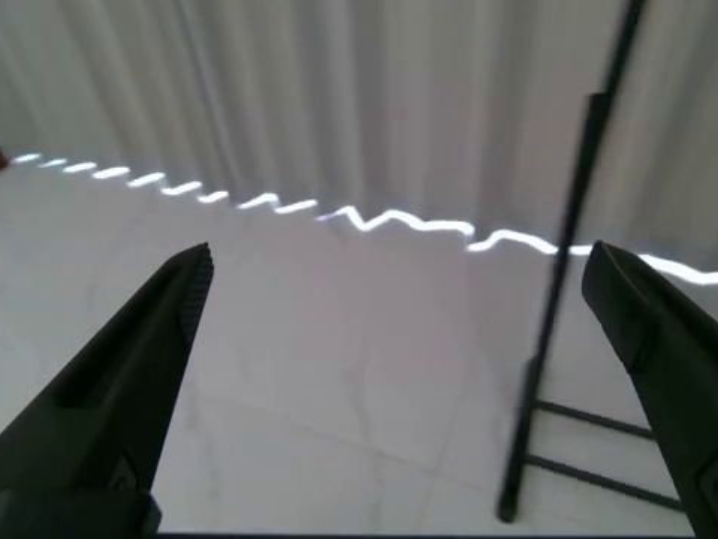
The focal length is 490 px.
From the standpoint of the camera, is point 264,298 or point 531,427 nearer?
point 531,427

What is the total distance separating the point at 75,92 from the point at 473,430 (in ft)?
6.035

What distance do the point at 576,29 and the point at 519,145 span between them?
1.072 feet

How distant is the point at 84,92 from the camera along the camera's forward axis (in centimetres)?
179.6

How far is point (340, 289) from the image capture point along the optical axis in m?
1.456

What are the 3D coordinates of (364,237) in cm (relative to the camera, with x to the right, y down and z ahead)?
(1.6, -10.9, 164.9)

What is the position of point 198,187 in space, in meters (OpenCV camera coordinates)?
(-0.638, -0.323, 1.907)

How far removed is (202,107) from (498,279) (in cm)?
111.3

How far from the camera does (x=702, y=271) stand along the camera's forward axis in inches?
54.60

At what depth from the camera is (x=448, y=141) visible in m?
1.424

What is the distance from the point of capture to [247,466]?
3.427ft

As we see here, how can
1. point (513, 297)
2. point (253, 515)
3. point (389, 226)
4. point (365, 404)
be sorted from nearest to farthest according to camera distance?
point (253, 515) → point (365, 404) → point (513, 297) → point (389, 226)

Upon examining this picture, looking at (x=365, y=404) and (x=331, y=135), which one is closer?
(x=365, y=404)

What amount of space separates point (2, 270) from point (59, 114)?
27.81 inches

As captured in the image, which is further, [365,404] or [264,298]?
[264,298]

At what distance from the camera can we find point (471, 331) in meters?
1.301

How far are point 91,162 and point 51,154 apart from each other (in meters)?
0.244

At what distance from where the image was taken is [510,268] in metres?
1.484

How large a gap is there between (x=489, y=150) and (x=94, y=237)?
1.401m

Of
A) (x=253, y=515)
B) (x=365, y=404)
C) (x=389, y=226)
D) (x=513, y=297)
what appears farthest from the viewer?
(x=389, y=226)

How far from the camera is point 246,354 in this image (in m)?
1.287

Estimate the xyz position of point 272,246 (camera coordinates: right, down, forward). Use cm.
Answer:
(-29.3, -7.8, 164.1)

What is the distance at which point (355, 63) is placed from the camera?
1.356m
